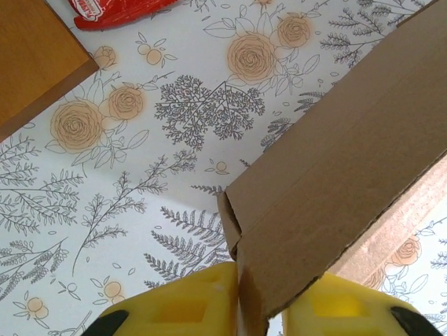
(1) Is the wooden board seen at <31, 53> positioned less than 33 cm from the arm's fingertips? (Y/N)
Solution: Y
